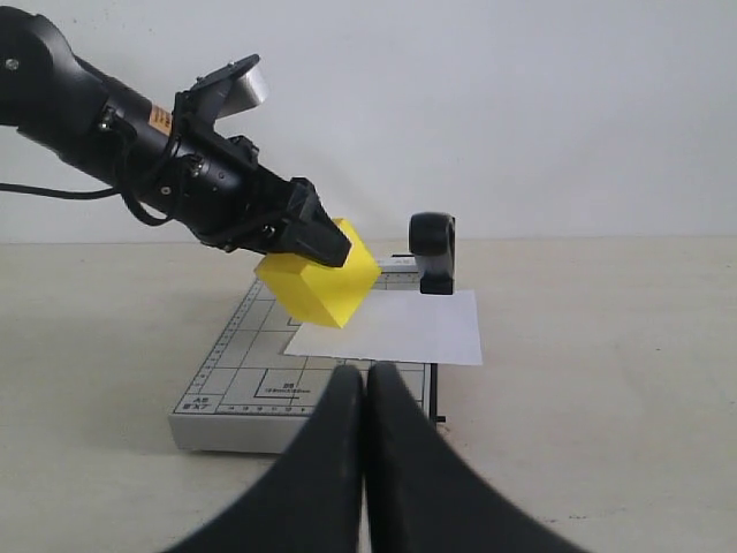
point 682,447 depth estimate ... 37.5 centimeters
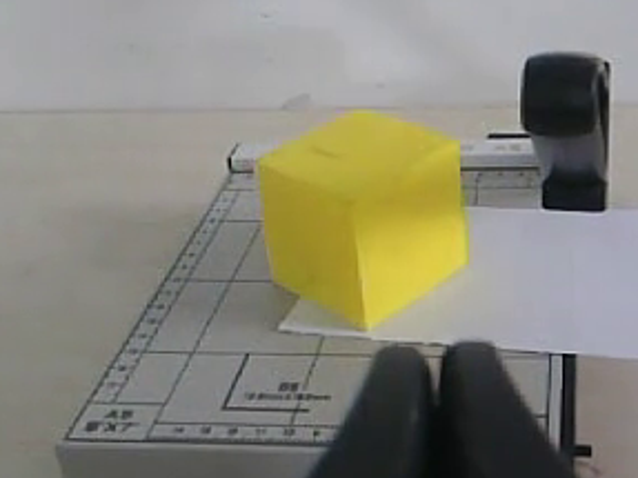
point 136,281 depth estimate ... 56.4 centimeters
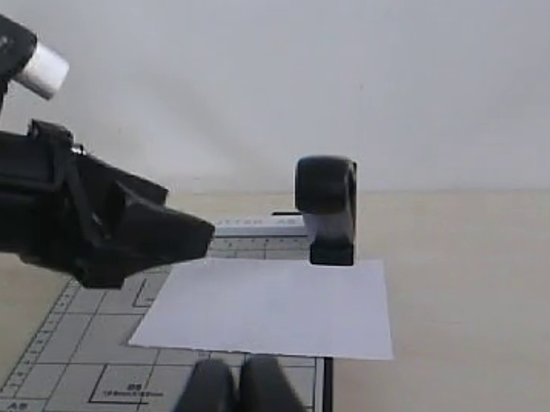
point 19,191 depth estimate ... 34.7 centimeters
